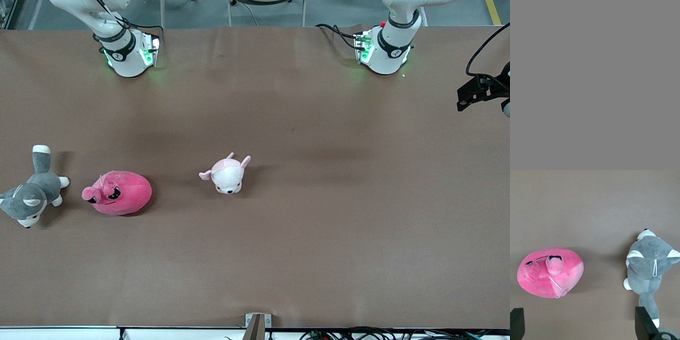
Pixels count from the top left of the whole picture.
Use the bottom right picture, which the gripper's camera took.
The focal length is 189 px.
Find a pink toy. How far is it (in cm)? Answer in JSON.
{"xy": [550, 273], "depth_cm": 45.4}
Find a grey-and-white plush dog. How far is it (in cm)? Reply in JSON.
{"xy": [652, 263], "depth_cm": 46.8}
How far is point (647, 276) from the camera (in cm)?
49.8
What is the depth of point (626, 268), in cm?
62.5
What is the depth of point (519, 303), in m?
0.64
